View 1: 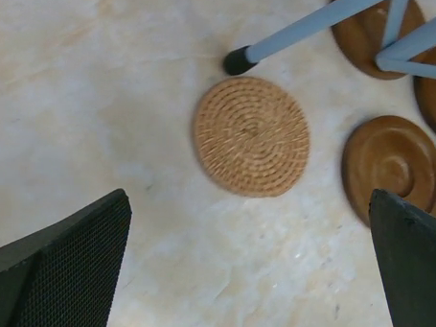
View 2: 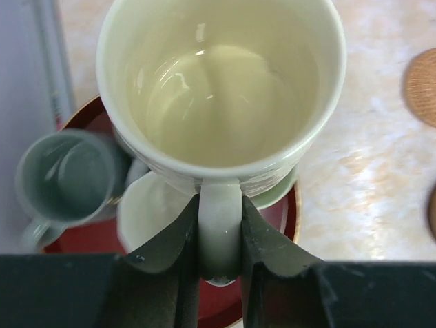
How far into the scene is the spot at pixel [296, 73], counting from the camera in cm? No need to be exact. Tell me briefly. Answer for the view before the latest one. 36 centimeters from the camera.
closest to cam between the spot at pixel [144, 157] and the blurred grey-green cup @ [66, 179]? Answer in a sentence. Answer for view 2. The spot at pixel [144, 157] sits closer.
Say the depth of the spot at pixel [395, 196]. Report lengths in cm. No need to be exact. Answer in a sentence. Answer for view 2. I'd estimate 36 centimeters.
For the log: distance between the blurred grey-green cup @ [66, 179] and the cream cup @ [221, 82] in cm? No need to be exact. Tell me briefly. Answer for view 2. roughly 27 centimeters
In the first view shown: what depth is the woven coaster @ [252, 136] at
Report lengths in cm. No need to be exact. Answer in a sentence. It's about 33 centimeters away.
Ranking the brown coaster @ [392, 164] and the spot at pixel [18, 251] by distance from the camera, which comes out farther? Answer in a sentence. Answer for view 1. The brown coaster @ [392, 164] is farther.
